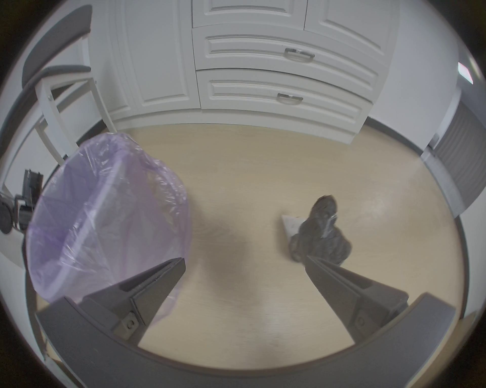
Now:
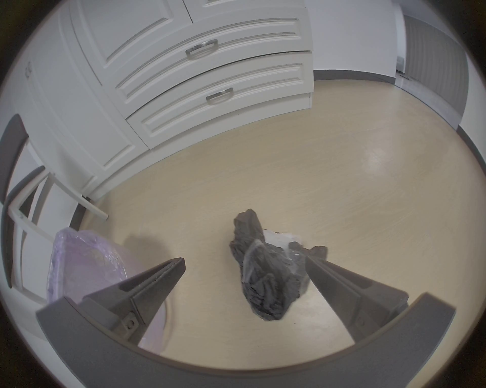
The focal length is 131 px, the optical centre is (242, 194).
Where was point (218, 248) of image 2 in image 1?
[254, 220]
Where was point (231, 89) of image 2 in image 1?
[301, 99]
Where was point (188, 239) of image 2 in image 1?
[225, 203]
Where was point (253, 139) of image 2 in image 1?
[299, 146]
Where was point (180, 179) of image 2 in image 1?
[225, 149]
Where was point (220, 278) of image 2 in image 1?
[250, 246]
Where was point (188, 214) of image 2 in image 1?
[230, 182]
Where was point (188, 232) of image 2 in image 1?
[227, 197]
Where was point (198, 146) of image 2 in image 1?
[247, 129]
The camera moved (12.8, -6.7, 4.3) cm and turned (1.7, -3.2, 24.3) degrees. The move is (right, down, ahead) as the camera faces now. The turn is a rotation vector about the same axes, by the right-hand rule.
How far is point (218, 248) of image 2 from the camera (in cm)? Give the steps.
Match in image 1: (254, 220)
Lens distortion: small
With the camera's turn undone = (254, 220) rotated by (-1.7, 3.2, -24.3) degrees = (272, 215)
Parallax in x = 272 - 218 = 54 px
Pixels from centre = 272 - 242 = 30 px
Depth = (focal length × move right - pixels from centre × move ahead) / parallax = (131 × 12.8 - 30 × 4.3) / 54 = (1676.8 - 129) / 54 = 1547.8 / 54 = 28.7 cm
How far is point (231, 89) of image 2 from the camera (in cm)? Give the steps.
Match in image 1: (301, 99)
Lens distortion: too large to triangulate
Depth ≈ 41.0 cm
